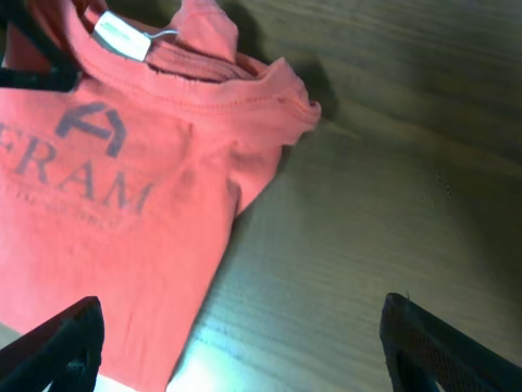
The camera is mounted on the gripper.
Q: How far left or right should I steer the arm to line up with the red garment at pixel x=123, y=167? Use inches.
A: 3.1 inches to the left
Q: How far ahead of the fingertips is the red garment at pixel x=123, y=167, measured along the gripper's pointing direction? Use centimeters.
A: 14.8 centimeters
